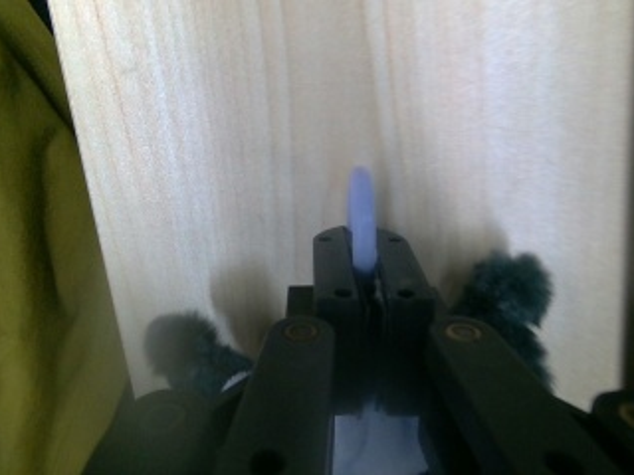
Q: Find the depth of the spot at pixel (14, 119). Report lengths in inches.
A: About 6.6 in.
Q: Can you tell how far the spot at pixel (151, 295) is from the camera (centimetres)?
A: It's about 12.7 cm away.
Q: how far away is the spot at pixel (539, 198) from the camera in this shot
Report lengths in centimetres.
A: It's 10.2 cm away.
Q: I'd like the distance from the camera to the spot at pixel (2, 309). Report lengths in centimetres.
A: It's about 17.7 cm away.
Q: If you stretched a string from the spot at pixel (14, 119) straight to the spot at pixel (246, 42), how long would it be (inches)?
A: They're about 4.7 in apart.
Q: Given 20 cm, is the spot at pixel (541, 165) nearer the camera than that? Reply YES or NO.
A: YES
